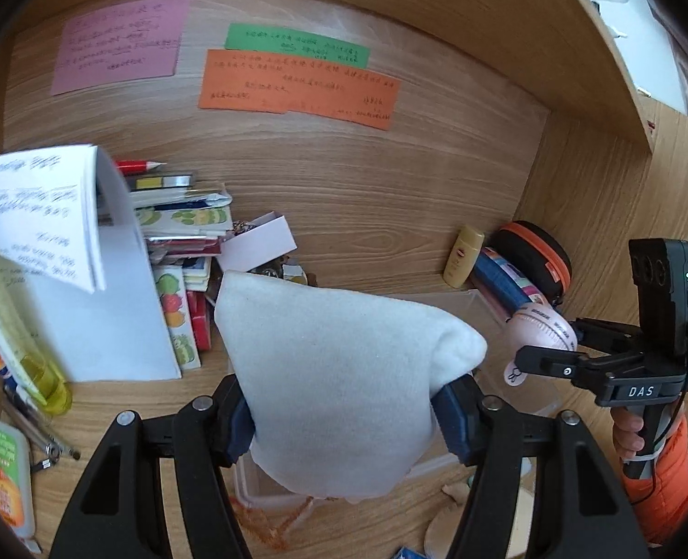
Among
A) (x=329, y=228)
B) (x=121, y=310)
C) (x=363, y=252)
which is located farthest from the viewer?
(x=363, y=252)

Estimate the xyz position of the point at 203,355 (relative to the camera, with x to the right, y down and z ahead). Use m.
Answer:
(-0.139, 0.075, 0.248)

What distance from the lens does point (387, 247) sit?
1.307 ft

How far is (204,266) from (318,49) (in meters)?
0.23

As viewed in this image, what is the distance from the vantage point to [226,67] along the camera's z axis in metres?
0.19

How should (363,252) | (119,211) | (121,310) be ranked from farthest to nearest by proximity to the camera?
(363,252) > (121,310) > (119,211)

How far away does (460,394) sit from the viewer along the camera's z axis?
78 mm

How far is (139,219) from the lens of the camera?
0.16m

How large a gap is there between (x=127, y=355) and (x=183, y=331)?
0.198 ft

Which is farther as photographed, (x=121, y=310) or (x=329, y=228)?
(x=329, y=228)

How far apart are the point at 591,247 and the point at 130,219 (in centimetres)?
55.4

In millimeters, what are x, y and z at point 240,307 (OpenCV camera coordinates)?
(-33, 9, 85)

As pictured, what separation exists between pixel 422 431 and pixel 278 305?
0.06 m

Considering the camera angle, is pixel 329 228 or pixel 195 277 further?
pixel 329 228

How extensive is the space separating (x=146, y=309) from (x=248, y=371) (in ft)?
0.48

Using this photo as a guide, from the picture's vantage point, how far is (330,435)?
0.08 metres

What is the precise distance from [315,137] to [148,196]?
0.577 feet

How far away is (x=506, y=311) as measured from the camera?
0.37m

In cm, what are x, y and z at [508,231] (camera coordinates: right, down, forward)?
(27.9, -8.0, 42.0)

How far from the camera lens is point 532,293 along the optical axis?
0.35m

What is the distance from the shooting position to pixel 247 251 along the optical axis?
0.24 metres

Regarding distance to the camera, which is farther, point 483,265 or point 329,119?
point 483,265

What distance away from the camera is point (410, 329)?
8.1cm
